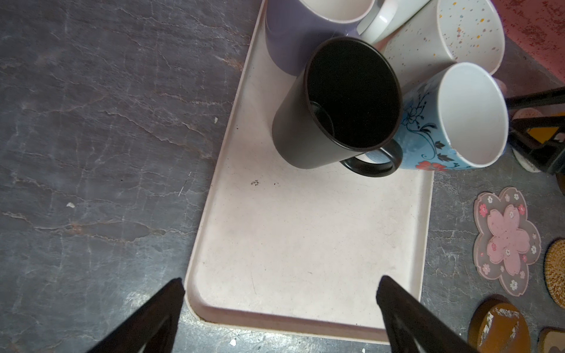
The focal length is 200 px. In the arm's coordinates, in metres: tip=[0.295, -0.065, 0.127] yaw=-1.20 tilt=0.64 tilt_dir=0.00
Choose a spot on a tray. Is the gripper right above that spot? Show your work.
Tray: at (306, 244)
Going straight down, the gripper lands at: (248, 242)
Gap right in the picture ≈ 0.064 m
Gap up in the picture ≈ -0.007 m
Picture right, in the arm's axes = (cos(yaw), sin(yaw)) = (cos(-1.20), sin(-1.20)) = (0.362, -0.932)
Picture up, in the arm's axes = (-sin(yaw), cos(yaw)) = (0.932, 0.362)
Move = gap right * picture right + gap up * picture up = 0.064 * (0.362, -0.932) + (-0.007) * (0.932, 0.362) = (0.017, -0.062) m
Target = tip + move = (0.295, -0.065) + (0.017, -0.062) = (0.312, -0.127) m
Length of the move = sqrt(0.017^2 + (-0.062)^2) = 0.064 m
Lined up (within 0.02 m)? 0.064 >= 0.02, so no
